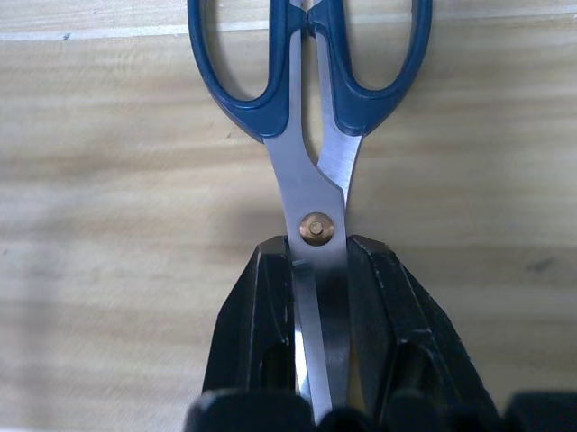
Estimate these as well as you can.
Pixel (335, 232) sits 4 in from the camera.
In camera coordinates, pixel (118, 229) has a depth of 5 in.
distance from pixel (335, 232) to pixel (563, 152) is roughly 3 in
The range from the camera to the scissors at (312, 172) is 4 in.
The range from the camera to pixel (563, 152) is 4 in.
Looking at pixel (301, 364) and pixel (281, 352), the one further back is pixel (301, 364).
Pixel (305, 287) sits 4 in from the camera.
